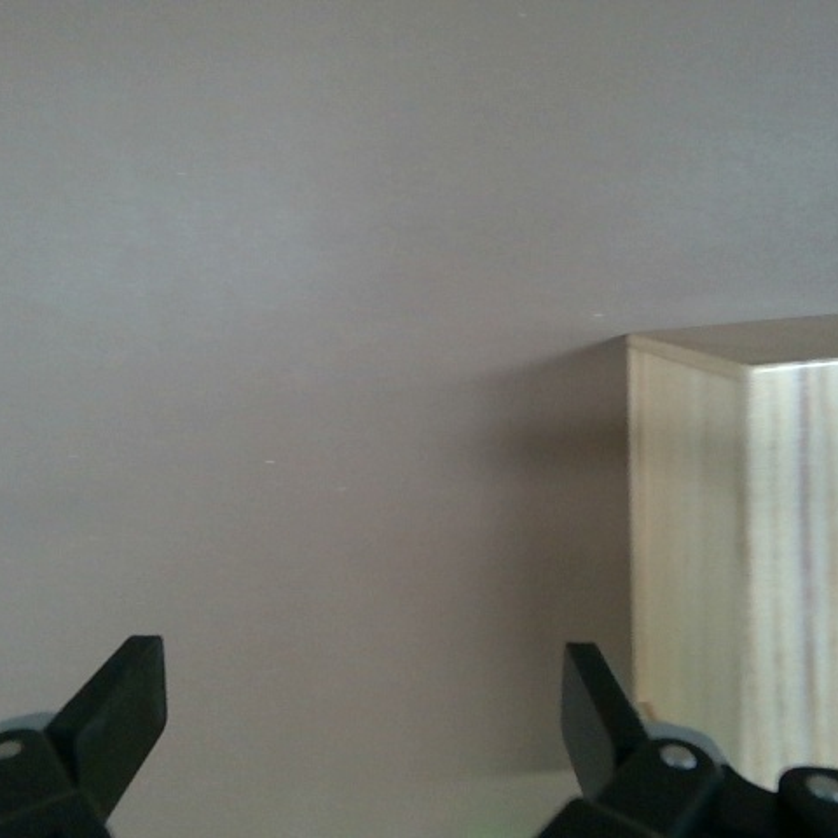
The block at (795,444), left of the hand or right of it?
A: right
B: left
A: right
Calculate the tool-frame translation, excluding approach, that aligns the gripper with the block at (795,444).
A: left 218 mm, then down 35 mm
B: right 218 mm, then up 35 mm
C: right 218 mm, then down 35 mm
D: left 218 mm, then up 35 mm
B: right 218 mm, then up 35 mm
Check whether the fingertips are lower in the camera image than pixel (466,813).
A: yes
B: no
B: no
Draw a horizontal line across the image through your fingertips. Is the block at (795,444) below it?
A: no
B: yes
A: no
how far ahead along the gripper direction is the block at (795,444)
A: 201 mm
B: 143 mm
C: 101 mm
A: 201 mm
